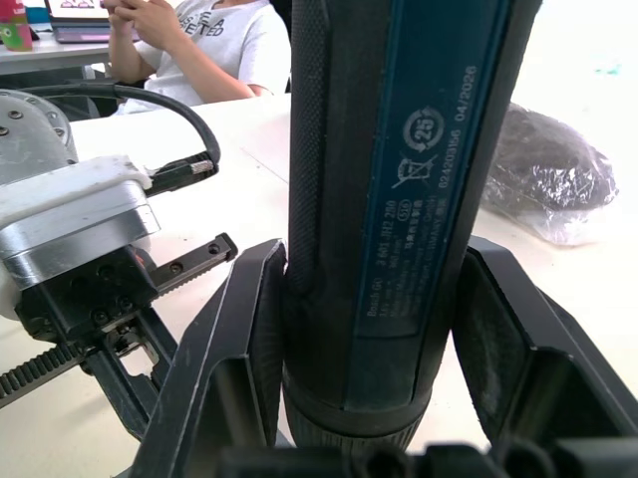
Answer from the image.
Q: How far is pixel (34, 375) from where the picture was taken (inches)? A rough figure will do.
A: 5in.
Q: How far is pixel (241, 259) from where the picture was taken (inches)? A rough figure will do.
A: 3in.
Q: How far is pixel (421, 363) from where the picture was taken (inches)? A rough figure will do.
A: 3in.
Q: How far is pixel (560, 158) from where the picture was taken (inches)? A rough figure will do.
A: 13in.
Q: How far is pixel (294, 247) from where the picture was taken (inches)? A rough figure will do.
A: 3in.
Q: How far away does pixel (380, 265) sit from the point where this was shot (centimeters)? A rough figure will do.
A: 6cm.
